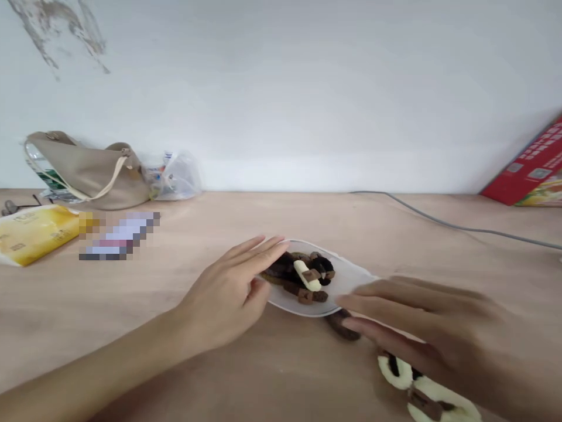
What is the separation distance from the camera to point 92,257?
0.307 m

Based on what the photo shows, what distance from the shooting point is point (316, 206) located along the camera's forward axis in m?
0.512

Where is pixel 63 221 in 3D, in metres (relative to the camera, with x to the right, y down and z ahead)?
(-0.442, 0.028, 0.312)

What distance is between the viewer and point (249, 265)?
0.529 ft

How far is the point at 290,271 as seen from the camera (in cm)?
26.1

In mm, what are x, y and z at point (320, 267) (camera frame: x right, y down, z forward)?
(55, 111, 285)

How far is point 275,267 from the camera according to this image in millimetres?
260

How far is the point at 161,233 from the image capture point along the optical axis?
366 mm

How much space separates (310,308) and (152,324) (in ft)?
0.527

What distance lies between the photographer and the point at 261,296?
160 mm

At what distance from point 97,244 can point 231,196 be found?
1.121 feet

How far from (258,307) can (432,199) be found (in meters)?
0.687

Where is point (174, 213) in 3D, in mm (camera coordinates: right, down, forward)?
(-269, 7, 428)

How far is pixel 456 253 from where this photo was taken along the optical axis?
38.6 cm

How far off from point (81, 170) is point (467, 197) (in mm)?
1020

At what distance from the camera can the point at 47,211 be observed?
30.4 centimetres
